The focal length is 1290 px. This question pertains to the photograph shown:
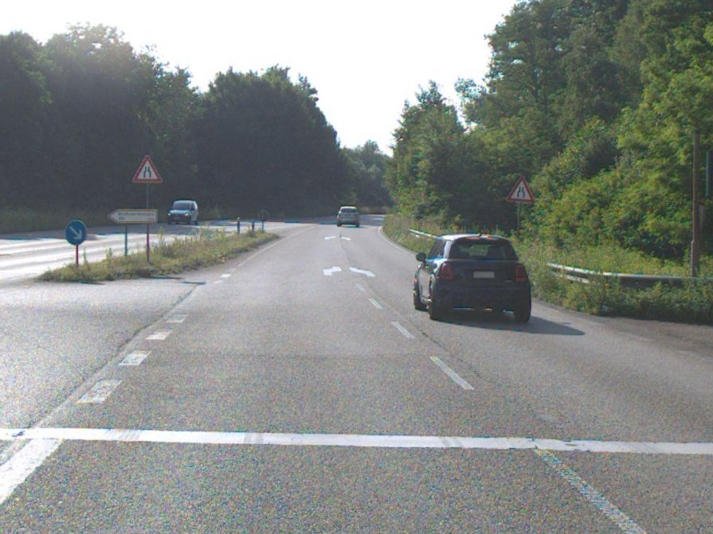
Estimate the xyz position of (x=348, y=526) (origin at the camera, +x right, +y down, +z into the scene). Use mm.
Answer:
(-44, 1283, 6704)

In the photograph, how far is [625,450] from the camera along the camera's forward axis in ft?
30.5

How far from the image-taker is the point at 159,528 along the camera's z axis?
21.4ft

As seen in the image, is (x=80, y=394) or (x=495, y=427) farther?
(x=80, y=394)

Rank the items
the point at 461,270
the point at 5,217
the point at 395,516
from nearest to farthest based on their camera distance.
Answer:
the point at 395,516
the point at 461,270
the point at 5,217

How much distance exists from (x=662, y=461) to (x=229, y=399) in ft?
13.4

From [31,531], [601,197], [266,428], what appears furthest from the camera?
[601,197]

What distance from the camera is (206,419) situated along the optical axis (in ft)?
33.5

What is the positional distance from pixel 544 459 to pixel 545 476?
65cm

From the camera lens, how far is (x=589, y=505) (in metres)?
7.37

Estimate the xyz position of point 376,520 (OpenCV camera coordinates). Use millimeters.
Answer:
(102, 1281, 6867)

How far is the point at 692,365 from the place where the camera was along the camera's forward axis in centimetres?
1541

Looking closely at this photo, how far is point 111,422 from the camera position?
9.91 m

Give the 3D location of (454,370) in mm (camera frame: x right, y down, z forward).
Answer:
(1077, 1083, 14238)

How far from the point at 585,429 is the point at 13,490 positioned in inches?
187

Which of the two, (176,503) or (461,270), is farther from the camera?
(461,270)

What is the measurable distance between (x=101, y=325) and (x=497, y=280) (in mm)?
6502

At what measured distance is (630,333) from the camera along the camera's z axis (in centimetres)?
2018

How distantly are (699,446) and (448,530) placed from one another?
358cm

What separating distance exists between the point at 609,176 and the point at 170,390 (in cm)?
4899

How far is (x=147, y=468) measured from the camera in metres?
8.15

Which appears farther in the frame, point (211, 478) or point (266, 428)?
point (266, 428)

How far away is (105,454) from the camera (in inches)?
339
